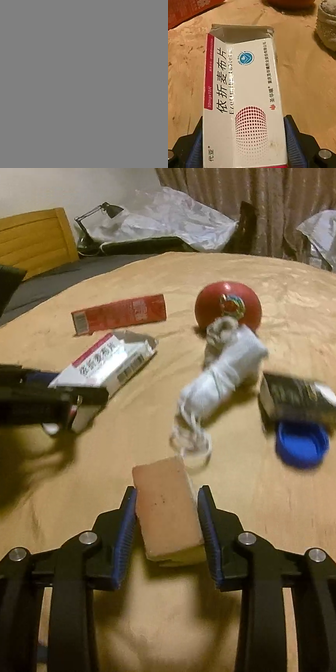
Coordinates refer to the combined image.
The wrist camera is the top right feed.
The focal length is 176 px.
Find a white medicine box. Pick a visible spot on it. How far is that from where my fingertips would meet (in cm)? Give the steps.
Where the fingertips would meet: at (246, 124), depth: about 13.1 cm
White medicine box: at (242, 96), depth: about 12.0 cm
Forward = object depth - fingertip depth = 12.0 - 13.1 = -1.1 cm
Right of the fingertips: about -0.3 cm
Down from the fingertips: about -2.3 cm
Straight-line distance = sqrt(forward^2 + right^2 + down^2) = sqrt((-1.1)^2 + (-0.3)^2 + (-2.3)^2) = 2.6 cm
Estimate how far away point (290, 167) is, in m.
0.089
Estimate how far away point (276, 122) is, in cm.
10.9
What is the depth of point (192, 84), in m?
0.130
